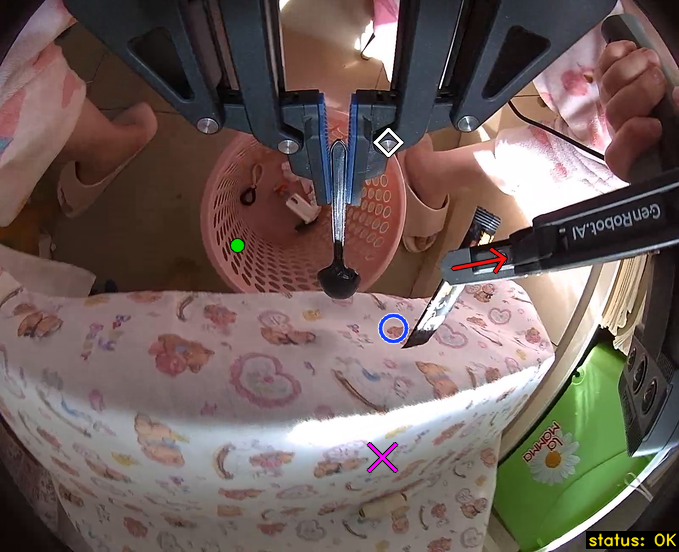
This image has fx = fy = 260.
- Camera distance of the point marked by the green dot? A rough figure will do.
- 35 centimetres
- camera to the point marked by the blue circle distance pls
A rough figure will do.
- 21 centimetres
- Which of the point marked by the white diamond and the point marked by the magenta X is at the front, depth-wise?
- the point marked by the white diamond
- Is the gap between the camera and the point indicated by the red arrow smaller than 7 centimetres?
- no
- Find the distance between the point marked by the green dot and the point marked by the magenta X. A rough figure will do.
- 32 centimetres
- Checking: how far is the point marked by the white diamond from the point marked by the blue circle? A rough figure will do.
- 17 centimetres
